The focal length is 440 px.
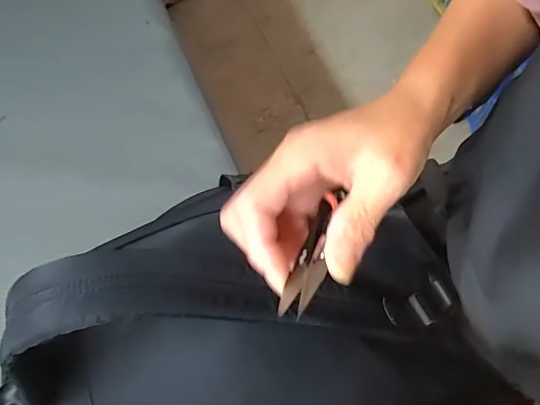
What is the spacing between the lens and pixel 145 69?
484mm

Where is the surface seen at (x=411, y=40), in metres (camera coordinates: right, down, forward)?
(0.478, -0.528, 1.509)

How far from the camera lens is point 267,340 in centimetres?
29.1

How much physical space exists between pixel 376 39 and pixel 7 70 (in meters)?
1.308

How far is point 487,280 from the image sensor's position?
0.740 ft

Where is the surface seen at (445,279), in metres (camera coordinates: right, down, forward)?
(0.141, 0.062, 0.336)

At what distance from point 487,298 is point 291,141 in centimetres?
13.9

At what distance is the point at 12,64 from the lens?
0.479m

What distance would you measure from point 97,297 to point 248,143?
3.788 ft

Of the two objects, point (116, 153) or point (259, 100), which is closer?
point (116, 153)

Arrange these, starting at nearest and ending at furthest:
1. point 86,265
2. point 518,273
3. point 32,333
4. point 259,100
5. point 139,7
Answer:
point 518,273 < point 32,333 < point 86,265 < point 139,7 < point 259,100

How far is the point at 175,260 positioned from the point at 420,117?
0.515 feet

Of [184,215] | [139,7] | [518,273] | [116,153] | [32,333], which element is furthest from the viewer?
[139,7]

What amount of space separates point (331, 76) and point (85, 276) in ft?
4.438

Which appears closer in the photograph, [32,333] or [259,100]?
[32,333]

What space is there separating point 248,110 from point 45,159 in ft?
3.337

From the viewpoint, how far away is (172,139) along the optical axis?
45.4cm

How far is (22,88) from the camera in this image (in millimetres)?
467

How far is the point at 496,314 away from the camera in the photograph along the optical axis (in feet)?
0.734

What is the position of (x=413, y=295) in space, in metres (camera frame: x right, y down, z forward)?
(0.116, 0.075, 0.339)

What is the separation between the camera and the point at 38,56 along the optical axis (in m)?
0.482

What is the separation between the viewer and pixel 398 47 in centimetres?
150.8

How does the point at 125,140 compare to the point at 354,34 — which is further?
the point at 354,34
